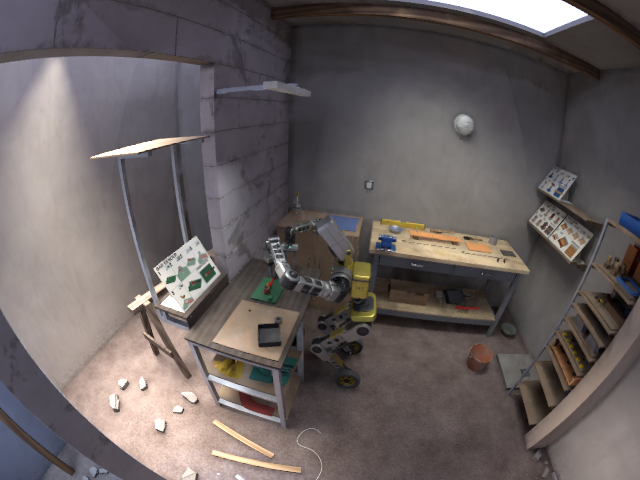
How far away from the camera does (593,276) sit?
4.343 feet

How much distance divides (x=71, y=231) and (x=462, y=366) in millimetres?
3602

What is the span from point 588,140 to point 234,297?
3.151m

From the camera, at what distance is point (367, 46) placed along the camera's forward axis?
1.947 metres

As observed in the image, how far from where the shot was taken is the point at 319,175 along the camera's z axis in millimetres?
2599

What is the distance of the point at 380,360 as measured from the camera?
2.153m

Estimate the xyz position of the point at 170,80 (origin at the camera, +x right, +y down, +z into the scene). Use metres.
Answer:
(-1.672, -1.784, 2.314)

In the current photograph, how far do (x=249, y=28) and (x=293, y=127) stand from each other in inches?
45.18

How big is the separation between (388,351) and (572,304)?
1603 mm

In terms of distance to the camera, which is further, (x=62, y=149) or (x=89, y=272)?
(x=89, y=272)

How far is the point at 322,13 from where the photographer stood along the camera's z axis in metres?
1.483

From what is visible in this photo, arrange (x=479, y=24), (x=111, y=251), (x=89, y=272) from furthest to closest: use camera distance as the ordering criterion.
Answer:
(x=111, y=251), (x=89, y=272), (x=479, y=24)

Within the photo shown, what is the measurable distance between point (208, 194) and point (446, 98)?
2.115 m

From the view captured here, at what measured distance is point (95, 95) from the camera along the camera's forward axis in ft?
4.854

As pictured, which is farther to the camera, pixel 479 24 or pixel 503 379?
pixel 503 379

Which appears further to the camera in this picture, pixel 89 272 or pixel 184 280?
pixel 89 272

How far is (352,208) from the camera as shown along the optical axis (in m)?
2.671

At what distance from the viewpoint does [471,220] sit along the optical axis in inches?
95.23

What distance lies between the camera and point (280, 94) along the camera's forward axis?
6.898 feet

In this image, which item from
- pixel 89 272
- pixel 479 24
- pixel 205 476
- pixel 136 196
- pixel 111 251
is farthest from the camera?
pixel 136 196

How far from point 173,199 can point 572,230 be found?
413.4 cm

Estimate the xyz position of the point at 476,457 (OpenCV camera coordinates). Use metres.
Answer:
(1.113, 1.546, 1.233)

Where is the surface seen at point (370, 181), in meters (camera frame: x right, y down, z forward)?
(0.483, -0.559, 2.500)
